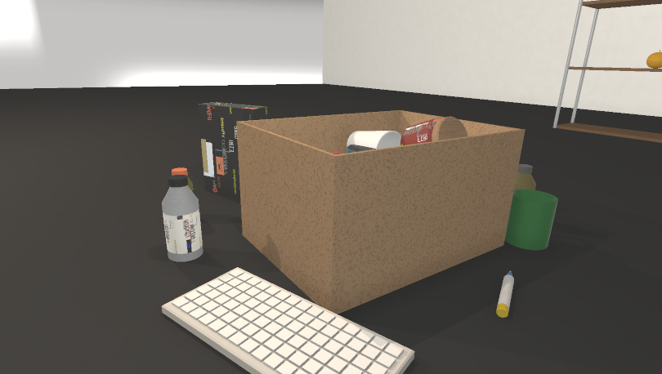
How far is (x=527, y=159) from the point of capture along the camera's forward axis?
140.7cm

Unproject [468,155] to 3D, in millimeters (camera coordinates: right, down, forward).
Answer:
(210, -48, 590)

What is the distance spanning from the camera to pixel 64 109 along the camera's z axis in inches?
94.87

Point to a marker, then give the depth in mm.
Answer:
(505,296), 542 mm

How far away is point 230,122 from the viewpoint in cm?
89.0

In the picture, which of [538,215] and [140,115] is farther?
[140,115]

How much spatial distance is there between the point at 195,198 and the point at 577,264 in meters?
0.660

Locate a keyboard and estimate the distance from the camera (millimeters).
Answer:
[286,335], 450 millimeters

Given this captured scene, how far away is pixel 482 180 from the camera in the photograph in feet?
2.065

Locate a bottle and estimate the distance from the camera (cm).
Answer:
[181, 220], 61.8 cm

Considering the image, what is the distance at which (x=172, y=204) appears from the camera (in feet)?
2.003

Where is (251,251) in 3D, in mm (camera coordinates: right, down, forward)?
(-142, 114, 682)

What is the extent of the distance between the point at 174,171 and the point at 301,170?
38.0cm

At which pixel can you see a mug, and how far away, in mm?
(530,219), 699 mm

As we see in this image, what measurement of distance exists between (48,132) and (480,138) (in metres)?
1.842

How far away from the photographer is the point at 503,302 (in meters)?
0.527

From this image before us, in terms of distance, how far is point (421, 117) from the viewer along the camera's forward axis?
0.840 m

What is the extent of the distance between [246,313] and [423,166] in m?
0.308

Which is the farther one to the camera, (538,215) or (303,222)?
(538,215)

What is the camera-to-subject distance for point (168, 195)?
2.021ft

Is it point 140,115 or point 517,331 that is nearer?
point 517,331
